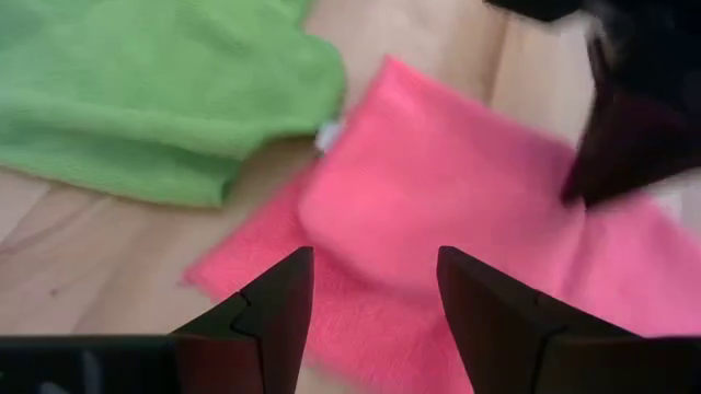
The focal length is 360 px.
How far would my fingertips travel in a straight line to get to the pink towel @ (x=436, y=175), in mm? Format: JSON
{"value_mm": 93}

